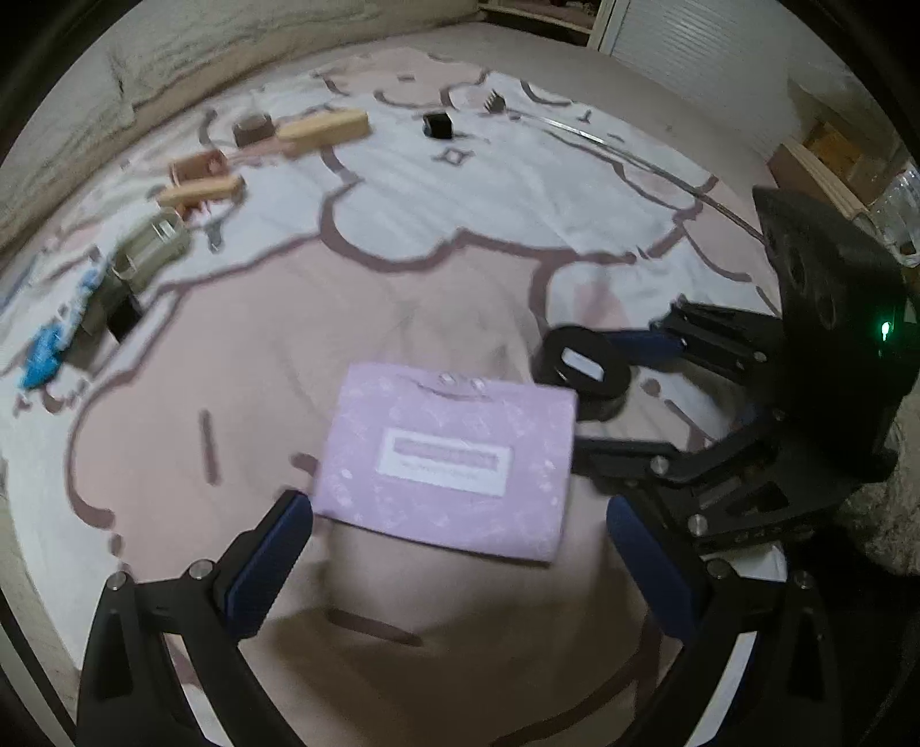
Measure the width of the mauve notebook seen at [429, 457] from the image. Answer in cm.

roughly 6.6 cm

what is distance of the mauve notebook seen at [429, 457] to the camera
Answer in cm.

Somewhere near 13.0 cm.

